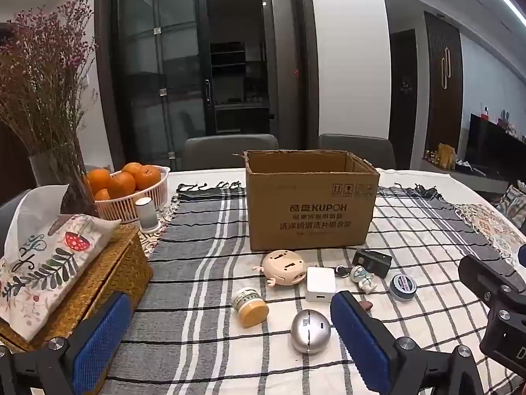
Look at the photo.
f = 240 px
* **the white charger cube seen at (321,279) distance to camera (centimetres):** 33.9
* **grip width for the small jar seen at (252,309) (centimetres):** 3.7
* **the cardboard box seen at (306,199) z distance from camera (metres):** 0.374
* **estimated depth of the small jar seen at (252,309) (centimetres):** 28.8
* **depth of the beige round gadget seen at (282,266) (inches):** 13.9
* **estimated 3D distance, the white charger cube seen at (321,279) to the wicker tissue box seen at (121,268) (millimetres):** 291
